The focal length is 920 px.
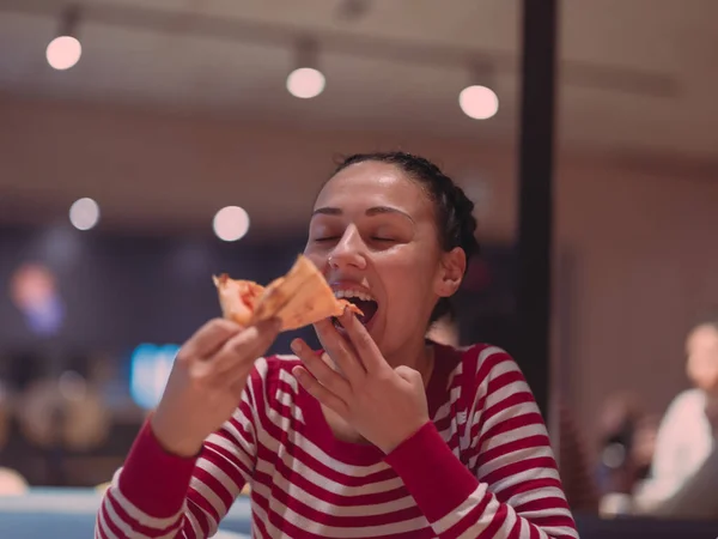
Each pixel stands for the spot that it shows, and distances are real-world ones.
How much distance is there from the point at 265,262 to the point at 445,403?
18.7 ft

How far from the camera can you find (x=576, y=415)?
695 cm

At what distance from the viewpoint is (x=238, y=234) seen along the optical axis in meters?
6.74

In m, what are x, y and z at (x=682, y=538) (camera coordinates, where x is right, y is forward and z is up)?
(0.55, 1.58, -0.46)

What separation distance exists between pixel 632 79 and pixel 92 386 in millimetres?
4064

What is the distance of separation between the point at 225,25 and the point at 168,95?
1.48 metres

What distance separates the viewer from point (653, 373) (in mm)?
7117

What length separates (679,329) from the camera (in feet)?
23.6

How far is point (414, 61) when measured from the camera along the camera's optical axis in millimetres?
5223

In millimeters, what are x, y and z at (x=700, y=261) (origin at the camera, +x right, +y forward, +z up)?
(2667, 7219, 61)

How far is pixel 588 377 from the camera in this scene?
23.1 feet

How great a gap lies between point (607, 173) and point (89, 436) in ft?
14.0

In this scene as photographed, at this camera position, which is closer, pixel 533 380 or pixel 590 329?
pixel 533 380

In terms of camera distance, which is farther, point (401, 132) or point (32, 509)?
point (401, 132)

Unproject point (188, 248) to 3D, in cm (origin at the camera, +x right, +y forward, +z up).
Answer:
(-123, 667, 15)

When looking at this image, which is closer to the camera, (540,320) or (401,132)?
(540,320)

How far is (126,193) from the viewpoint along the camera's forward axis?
646 cm

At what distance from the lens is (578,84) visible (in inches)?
216

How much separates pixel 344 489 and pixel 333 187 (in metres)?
0.37

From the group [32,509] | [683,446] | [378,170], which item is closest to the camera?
[378,170]

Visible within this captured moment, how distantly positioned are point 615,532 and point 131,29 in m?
4.03

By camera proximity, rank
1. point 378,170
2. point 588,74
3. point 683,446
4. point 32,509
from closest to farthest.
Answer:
1. point 378,170
2. point 32,509
3. point 683,446
4. point 588,74

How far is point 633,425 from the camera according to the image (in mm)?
5496
